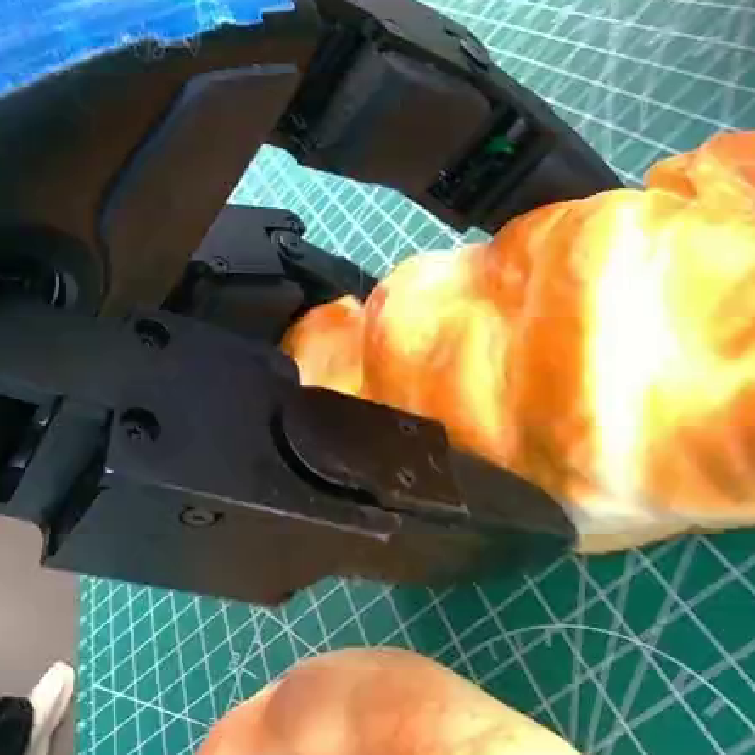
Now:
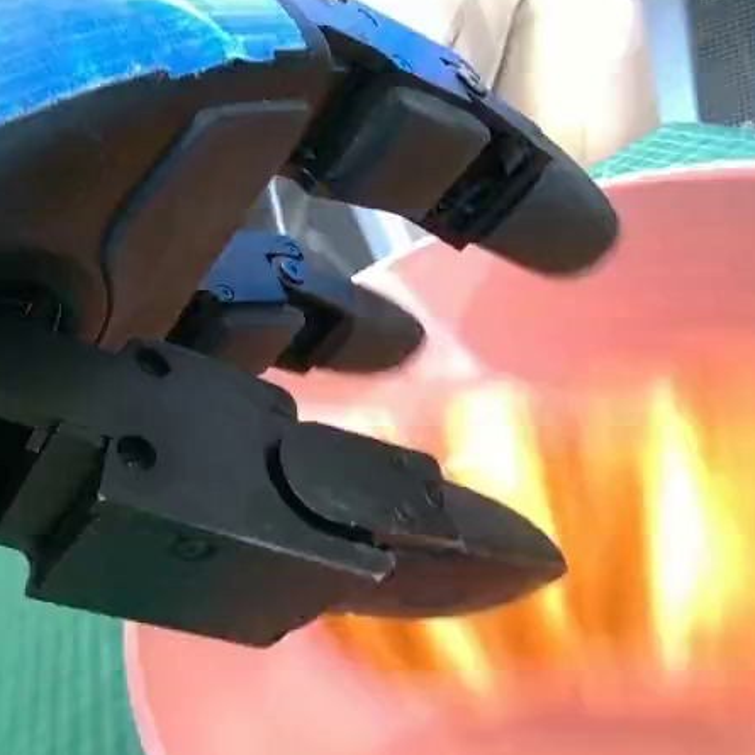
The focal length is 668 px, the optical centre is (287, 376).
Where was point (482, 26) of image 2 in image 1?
out of view
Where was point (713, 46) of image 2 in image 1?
out of view
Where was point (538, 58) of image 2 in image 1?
out of view
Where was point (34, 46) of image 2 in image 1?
moved
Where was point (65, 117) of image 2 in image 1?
on the gripper
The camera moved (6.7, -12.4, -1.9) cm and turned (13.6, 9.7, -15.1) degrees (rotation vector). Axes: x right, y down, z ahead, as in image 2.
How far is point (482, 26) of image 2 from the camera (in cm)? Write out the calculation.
In image 1: out of view, so can't triangulate
Estimated depth ≈ 175.0 cm
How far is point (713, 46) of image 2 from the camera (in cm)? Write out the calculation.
In image 1: out of view, so can't triangulate
Estimated depth ≈ 81.4 cm
